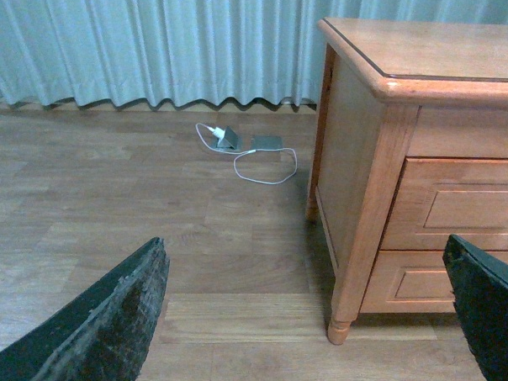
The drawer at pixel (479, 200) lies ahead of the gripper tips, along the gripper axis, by 28.2 cm.
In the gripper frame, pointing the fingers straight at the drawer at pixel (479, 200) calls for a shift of 26.2 cm to the right and 16.2 cm down.
